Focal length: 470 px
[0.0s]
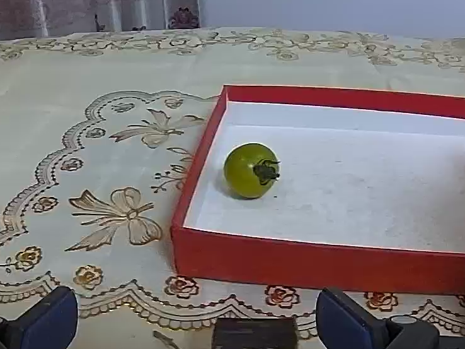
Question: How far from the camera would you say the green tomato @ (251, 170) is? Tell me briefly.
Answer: The z-distance from the camera to the green tomato @ (251, 170) is 28.4cm.

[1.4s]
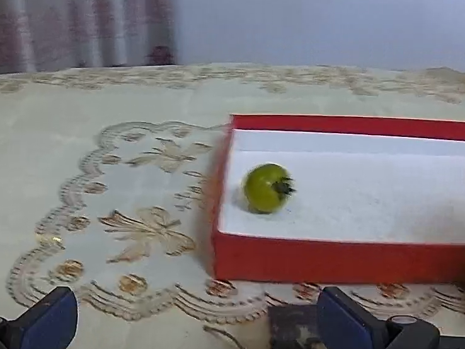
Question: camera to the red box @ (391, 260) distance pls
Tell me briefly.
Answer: The depth of the red box @ (391, 260) is 25.4cm.

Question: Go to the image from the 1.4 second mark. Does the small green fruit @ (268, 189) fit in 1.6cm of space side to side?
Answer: no

